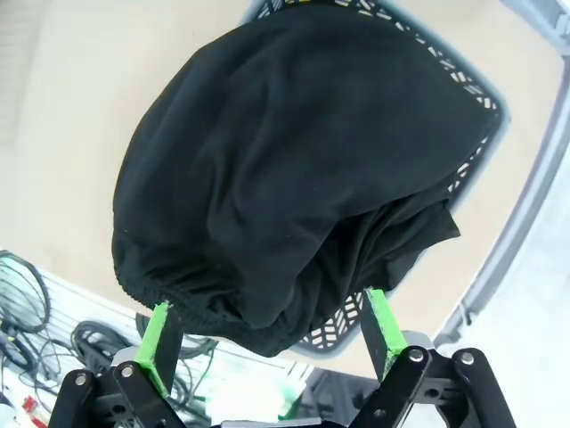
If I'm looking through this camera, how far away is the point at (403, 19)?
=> 201 millimeters
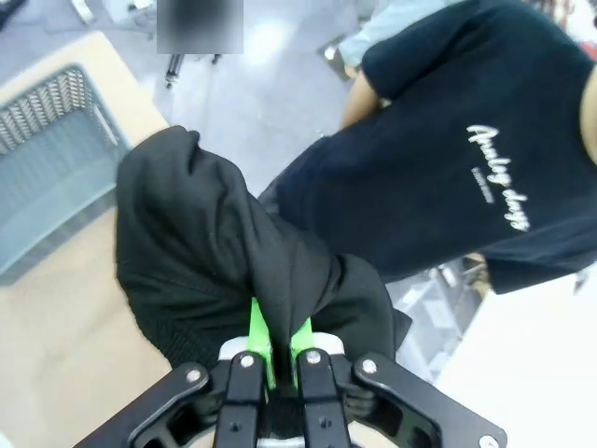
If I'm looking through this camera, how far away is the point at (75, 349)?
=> 431 millimeters
